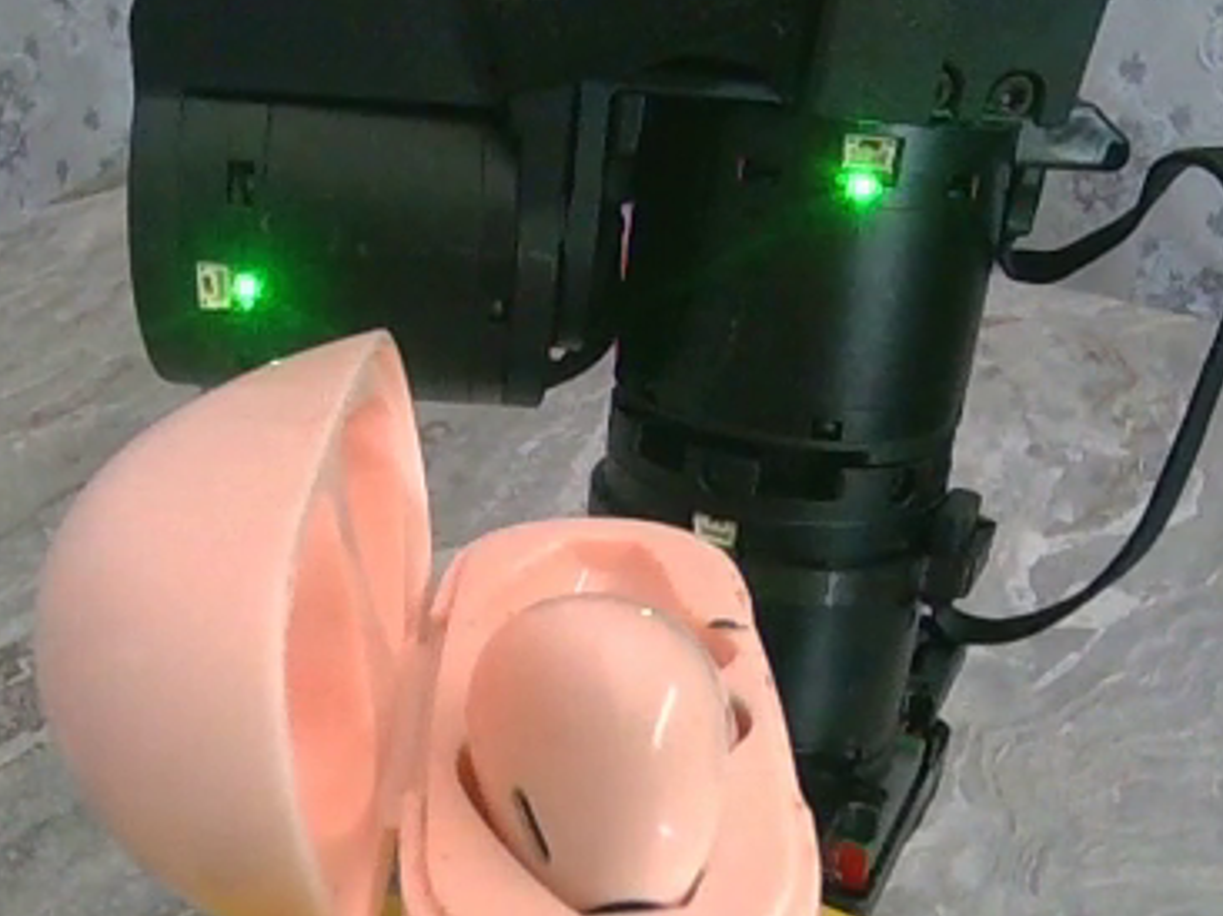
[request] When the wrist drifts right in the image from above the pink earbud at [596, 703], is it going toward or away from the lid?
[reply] away from
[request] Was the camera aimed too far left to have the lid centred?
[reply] no
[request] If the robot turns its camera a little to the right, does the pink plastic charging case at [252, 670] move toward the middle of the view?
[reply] no
